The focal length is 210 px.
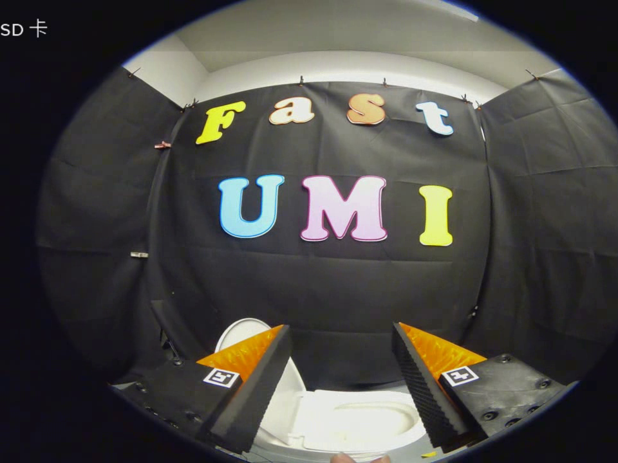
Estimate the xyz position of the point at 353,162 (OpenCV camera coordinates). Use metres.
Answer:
(0.196, -0.368, 0.893)

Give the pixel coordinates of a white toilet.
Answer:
[365,418]

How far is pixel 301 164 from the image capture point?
3.056 feet

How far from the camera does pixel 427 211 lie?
0.807 metres

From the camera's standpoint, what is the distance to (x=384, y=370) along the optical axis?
81.2 cm

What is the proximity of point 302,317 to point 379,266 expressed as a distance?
1.459 ft

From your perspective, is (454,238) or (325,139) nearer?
(454,238)

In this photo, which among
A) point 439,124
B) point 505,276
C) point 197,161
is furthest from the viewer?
point 197,161

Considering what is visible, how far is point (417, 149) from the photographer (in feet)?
2.732

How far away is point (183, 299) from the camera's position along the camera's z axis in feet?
3.174

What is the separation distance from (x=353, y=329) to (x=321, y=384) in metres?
0.501

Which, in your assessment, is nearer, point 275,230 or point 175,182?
point 275,230

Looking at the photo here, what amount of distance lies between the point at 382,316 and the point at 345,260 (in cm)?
34.8

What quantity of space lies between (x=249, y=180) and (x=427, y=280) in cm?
98.9

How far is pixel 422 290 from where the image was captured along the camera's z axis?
2.604 feet

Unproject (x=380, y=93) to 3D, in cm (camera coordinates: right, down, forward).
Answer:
(36.5, -93.1, 88.6)

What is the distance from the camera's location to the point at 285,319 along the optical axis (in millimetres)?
897

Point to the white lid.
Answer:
(241, 333)

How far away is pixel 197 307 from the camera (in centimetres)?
96.0
